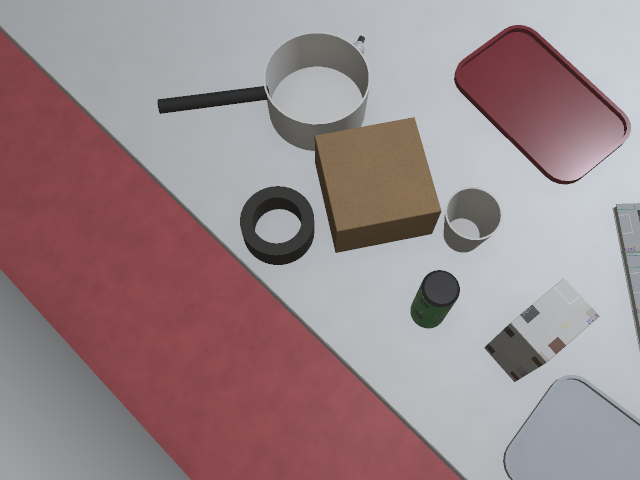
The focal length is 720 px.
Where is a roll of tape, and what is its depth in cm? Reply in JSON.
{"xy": [267, 204], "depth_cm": 113.3}
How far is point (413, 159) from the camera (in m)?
1.08
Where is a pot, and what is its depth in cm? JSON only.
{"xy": [301, 89], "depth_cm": 123.3}
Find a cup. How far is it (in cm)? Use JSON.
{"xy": [471, 218], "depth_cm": 114.3}
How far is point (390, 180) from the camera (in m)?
1.07
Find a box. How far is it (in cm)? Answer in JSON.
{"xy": [541, 331], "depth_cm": 92.9}
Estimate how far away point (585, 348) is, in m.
1.08
